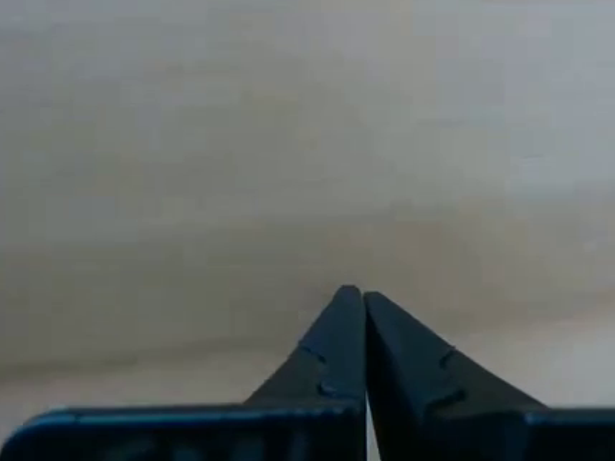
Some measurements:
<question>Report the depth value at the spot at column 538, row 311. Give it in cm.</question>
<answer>12.2 cm</answer>
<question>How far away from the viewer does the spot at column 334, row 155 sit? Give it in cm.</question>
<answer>10.7 cm</answer>
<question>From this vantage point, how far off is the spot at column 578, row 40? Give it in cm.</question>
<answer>10.7 cm</answer>
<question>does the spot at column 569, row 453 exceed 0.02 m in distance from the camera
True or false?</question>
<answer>true</answer>
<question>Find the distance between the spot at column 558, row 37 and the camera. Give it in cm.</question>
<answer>10.7 cm</answer>
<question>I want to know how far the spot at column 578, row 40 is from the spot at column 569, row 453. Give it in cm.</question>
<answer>10.4 cm</answer>
